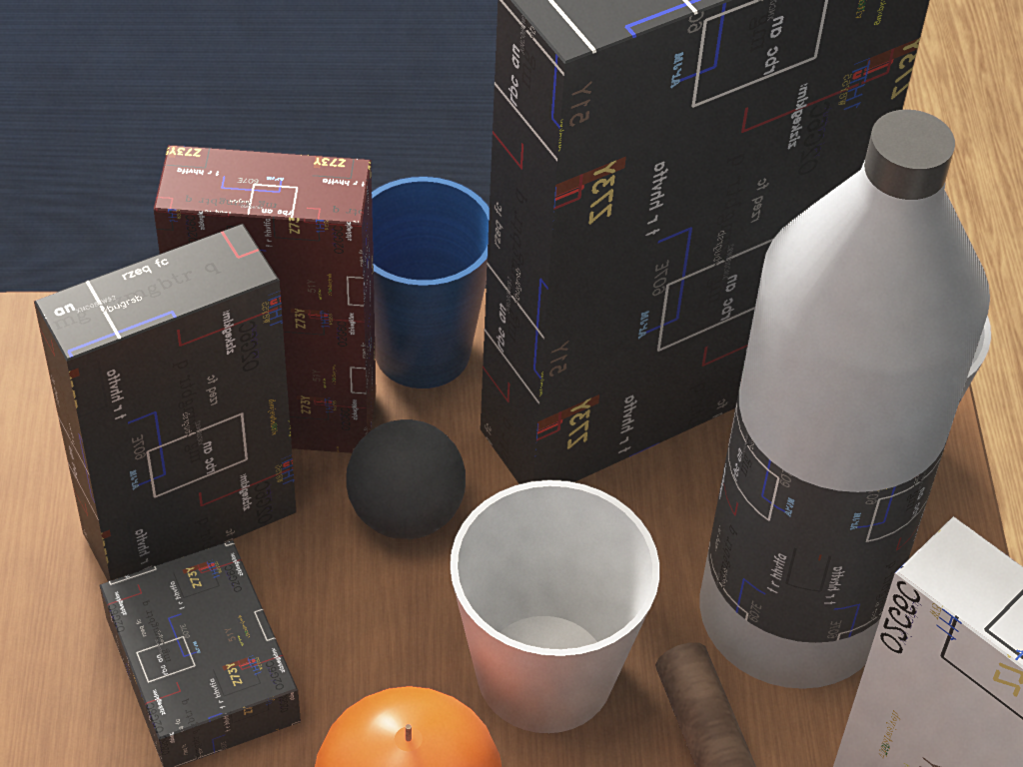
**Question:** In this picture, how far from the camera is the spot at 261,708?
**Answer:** 93.9 centimetres.

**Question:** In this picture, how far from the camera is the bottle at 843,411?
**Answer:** 82.5 centimetres.

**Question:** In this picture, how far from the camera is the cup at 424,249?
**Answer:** 107.9 centimetres.

